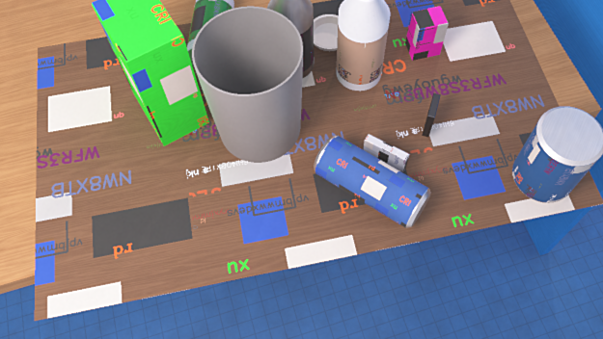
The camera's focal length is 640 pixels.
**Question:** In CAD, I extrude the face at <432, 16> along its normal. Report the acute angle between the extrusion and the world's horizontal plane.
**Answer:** 90 deg

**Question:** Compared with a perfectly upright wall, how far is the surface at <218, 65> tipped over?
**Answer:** 2 deg

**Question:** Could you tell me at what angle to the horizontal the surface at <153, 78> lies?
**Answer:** 90 deg

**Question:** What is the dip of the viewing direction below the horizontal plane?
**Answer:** 65 deg

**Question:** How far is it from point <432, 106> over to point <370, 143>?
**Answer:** 3.5 inches

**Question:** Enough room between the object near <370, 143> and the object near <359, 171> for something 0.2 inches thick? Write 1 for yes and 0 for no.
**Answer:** 1

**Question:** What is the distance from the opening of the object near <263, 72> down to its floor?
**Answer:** 6.5 inches

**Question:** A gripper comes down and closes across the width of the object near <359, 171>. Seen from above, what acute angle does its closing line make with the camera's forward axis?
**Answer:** 34 deg

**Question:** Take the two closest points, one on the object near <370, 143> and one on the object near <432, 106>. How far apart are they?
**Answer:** 2.0 inches

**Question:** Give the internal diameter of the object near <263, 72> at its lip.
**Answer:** 4.4 inches

